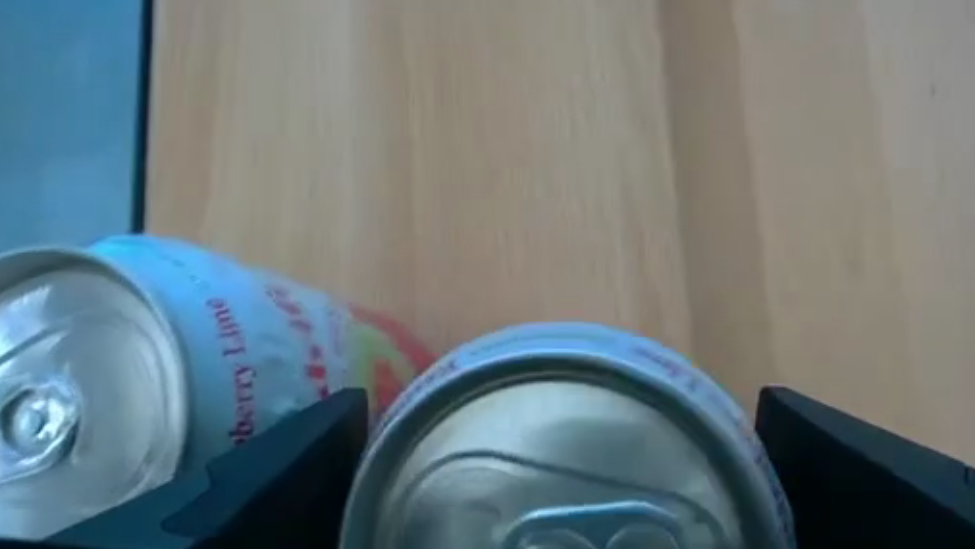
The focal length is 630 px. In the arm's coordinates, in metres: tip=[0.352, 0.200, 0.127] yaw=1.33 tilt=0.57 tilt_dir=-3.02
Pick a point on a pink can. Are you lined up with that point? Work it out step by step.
Pink can: pixel (561, 528)
Where the gripper would land: (554, 413)
Error right in the image ≈ 0.005 m
Error up in the image ≈ -0.015 m
Image right, in the arm's axes = (cos(yaw), sin(yaw)) = (cos(1.33), sin(1.33)) = (0.238, 0.971)
Image up, in the arm's axes = (-sin(yaw), cos(yaw)) = (-0.971, 0.238)
Move = error right × image right + error up × image up = 0.005 × (0.238, 0.971) + (-0.015) × (-0.971, 0.238) = (0.016, 0.001) m
Goal = tip + move = (0.352, 0.200) + (0.016, 0.001) = (0.368, 0.201) m
Length of the move = √(0.016² + 0.001²) = 0.016 m
Lined up (within 0.02 m)? 0.016 < 0.02, so yes
